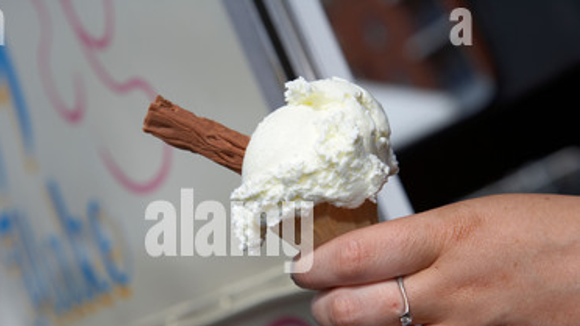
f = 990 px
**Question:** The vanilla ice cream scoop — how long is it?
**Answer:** Approximately 0.065 meters.

